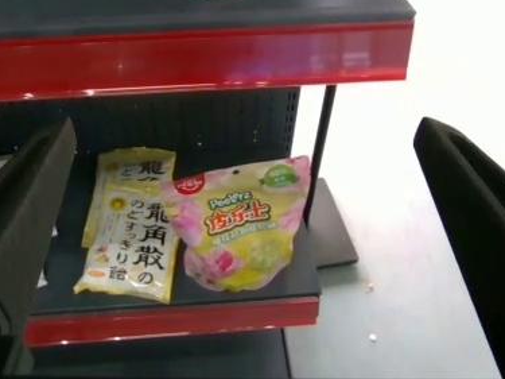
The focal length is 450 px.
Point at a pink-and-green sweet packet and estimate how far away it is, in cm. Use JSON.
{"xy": [244, 229], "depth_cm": 55.8}
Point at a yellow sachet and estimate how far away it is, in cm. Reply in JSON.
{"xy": [132, 229], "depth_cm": 66.4}
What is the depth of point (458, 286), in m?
1.225
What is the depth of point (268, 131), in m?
0.812
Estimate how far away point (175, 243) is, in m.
0.654
